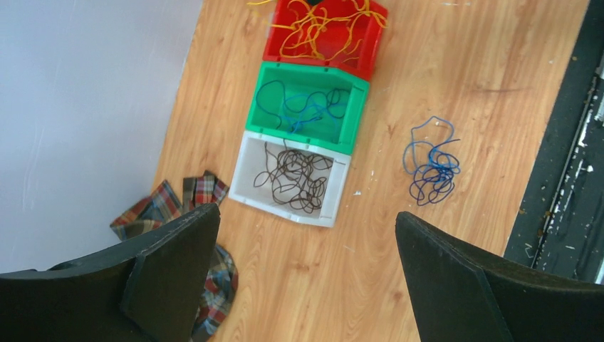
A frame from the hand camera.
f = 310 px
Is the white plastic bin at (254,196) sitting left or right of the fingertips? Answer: I'd say left.
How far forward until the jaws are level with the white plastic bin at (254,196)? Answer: The white plastic bin at (254,196) is 23.3 cm ahead.
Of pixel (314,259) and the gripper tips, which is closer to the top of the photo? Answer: The gripper tips are nearer the top of the photo than pixel (314,259).
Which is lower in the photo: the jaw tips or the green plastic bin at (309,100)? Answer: In the photo, the jaw tips appear lower than the green plastic bin at (309,100).
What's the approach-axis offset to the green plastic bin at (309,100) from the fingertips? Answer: 38.4 cm or so.
